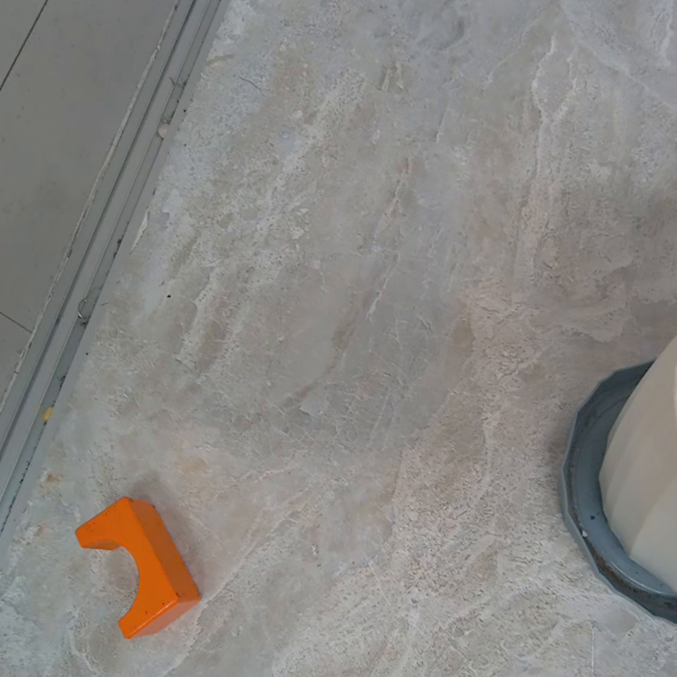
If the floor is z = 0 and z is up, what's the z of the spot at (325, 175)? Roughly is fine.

0 centimetres

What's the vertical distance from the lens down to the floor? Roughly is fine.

30 centimetres

